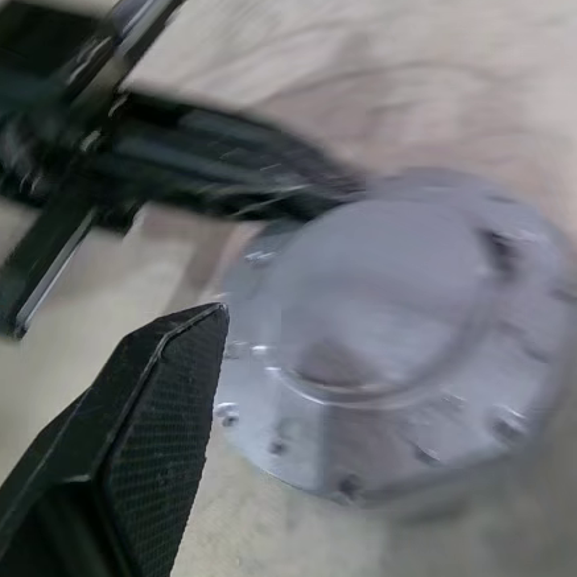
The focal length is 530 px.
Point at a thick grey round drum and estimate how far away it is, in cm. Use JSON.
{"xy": [396, 363], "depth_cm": 10.4}
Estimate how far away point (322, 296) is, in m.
0.121
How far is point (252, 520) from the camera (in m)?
0.136
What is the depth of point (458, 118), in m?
0.196
